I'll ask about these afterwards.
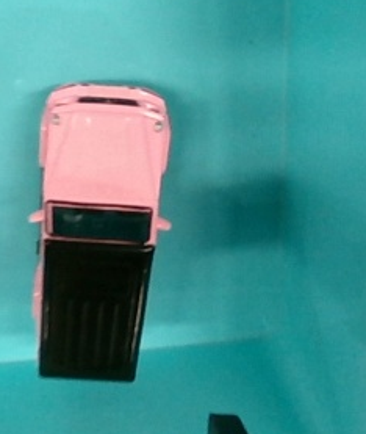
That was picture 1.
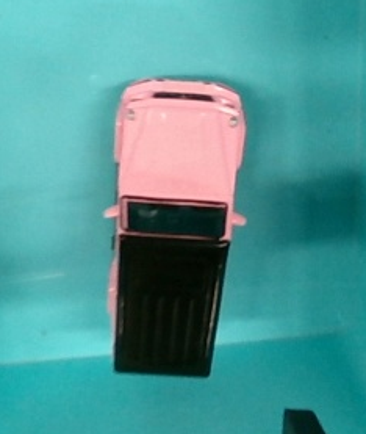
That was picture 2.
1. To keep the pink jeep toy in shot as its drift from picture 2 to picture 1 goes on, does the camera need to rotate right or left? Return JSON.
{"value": "left"}
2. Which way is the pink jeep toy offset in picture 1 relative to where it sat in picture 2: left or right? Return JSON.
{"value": "left"}
